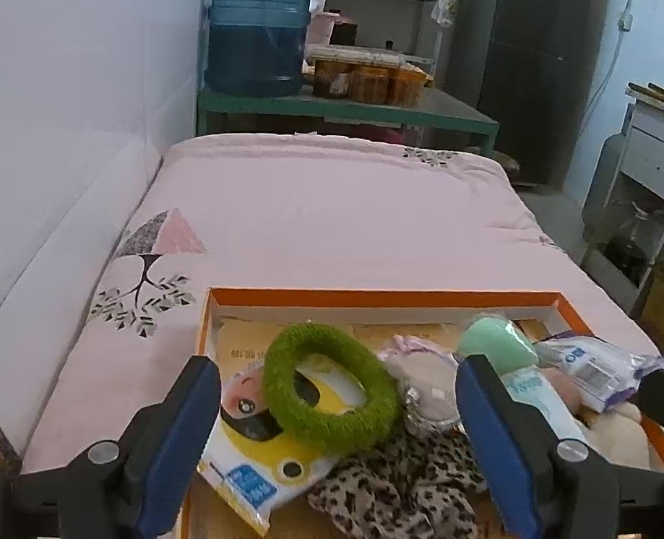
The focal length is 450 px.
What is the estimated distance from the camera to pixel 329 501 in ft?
0.60

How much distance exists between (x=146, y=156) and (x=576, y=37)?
2.27m

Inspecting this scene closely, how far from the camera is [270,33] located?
100.6 cm

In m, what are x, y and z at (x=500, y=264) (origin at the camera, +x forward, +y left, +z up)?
(0.466, -0.186, 0.005)

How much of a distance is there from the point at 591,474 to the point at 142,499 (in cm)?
8.2

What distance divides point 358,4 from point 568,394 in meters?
2.31

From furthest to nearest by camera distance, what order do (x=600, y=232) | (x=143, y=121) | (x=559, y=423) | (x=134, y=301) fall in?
1. (x=600, y=232)
2. (x=143, y=121)
3. (x=134, y=301)
4. (x=559, y=423)

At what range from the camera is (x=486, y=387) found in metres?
0.10

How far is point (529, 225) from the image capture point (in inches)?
22.42

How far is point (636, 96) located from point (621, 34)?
3.164ft

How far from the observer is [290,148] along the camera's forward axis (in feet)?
2.14

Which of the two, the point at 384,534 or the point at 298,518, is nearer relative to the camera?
the point at 384,534

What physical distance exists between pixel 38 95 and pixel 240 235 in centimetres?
25.0

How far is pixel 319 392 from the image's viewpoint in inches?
9.08

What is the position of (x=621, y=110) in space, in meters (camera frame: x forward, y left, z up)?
(1.830, -1.499, 0.806)

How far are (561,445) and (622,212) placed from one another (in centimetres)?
171.5

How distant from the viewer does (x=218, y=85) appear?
1055mm

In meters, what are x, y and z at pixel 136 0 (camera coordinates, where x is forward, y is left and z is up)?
(0.413, 0.231, 0.311)

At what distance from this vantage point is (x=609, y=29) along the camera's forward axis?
1.79 metres

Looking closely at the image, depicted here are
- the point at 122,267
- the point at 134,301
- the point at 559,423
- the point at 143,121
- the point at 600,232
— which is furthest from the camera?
the point at 600,232

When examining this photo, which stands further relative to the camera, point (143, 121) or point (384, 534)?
point (143, 121)

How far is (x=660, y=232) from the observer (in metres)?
1.25

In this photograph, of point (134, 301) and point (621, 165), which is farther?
point (621, 165)
